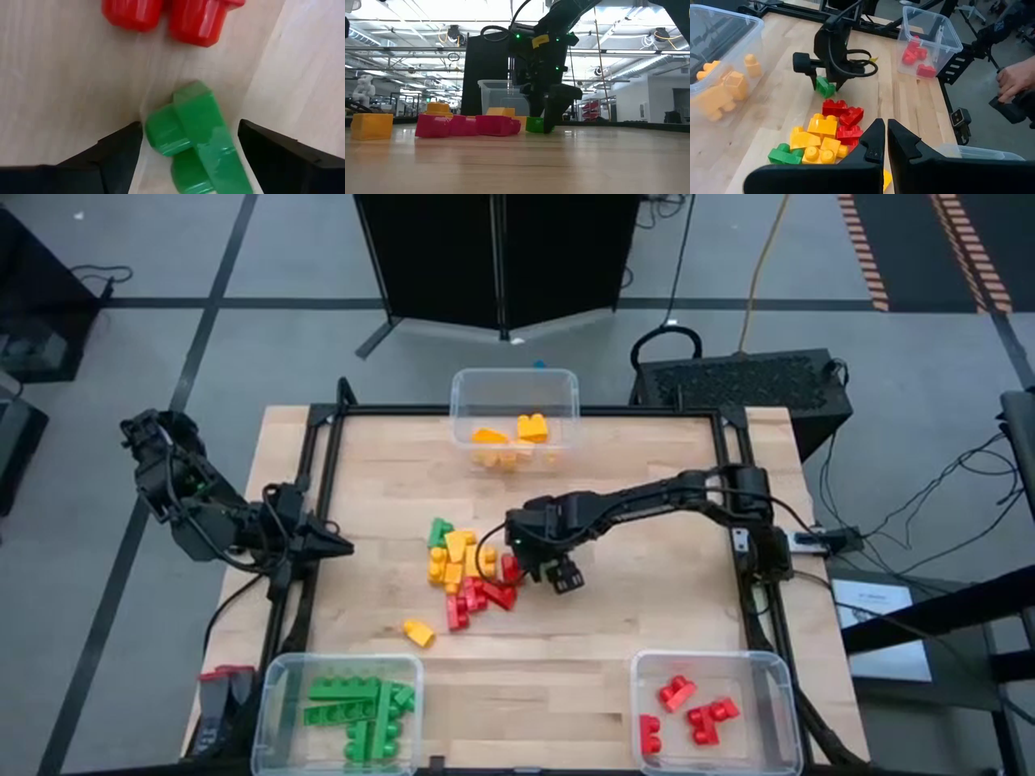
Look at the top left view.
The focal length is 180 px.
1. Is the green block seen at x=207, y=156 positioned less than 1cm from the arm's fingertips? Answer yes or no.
no
